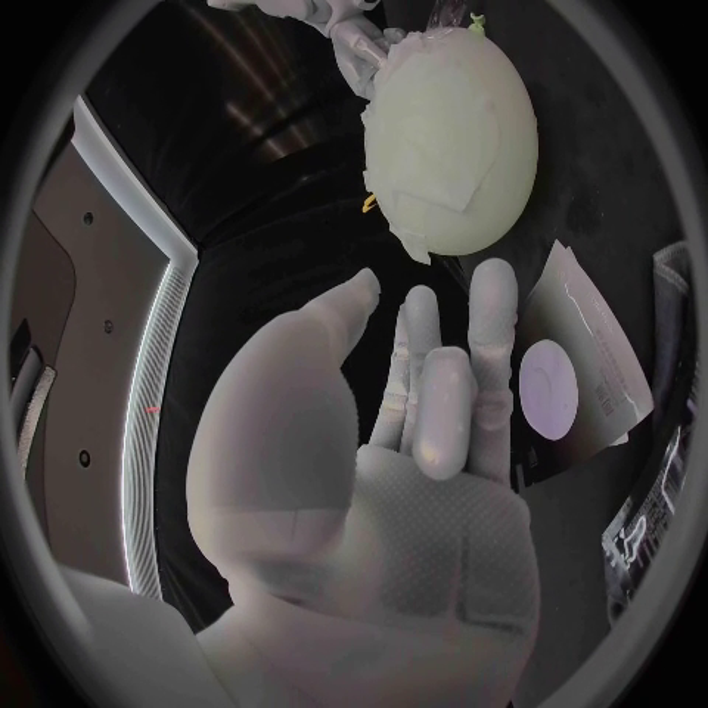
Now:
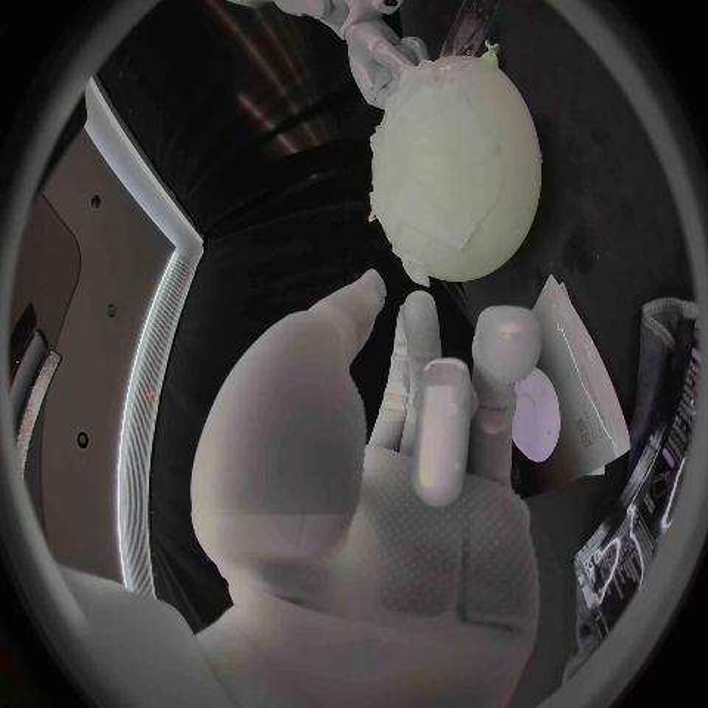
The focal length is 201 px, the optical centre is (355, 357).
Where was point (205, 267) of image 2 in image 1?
[201, 277]
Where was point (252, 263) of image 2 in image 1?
[247, 269]
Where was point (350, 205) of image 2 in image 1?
[342, 204]
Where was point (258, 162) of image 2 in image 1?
[249, 169]
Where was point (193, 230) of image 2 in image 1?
[187, 242]
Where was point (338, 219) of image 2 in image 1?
[331, 218]
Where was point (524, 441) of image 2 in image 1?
[539, 420]
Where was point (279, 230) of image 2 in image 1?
[273, 235]
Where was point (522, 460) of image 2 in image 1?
[538, 441]
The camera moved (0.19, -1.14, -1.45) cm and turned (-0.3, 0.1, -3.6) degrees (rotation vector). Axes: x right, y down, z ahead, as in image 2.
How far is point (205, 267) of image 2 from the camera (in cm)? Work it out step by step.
Same point in image 1: (201, 277)
Lens distortion: too large to triangulate
Depth by eye ≈ 135.5 cm
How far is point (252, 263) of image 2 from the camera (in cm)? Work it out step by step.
Same point in image 1: (247, 269)
Lens distortion: too large to triangulate
Depth by eye ≈ 114.5 cm
